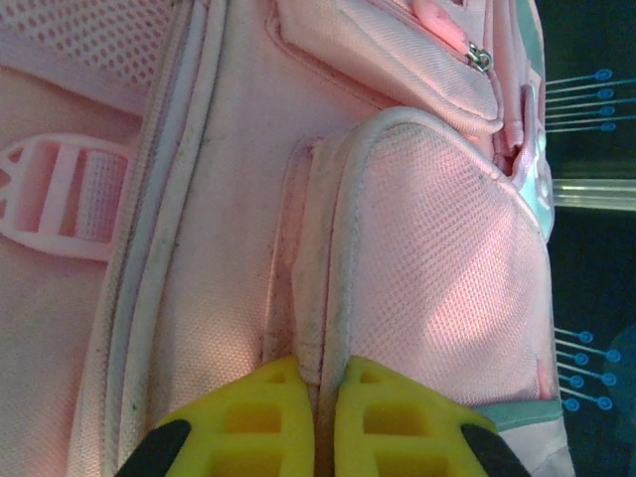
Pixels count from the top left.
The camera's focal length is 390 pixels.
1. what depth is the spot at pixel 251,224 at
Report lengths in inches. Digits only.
4.3
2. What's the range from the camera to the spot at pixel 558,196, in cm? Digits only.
70.5
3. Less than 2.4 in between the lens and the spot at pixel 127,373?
No
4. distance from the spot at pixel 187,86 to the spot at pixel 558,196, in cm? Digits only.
77.2
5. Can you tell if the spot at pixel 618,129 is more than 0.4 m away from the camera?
Yes
